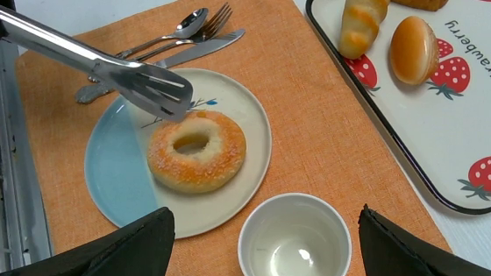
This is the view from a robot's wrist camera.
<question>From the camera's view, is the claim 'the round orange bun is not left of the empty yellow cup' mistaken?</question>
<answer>no</answer>
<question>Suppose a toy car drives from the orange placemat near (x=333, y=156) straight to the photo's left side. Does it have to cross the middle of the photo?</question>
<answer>yes</answer>
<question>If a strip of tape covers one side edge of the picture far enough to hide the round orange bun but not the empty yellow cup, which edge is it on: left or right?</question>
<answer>right</answer>
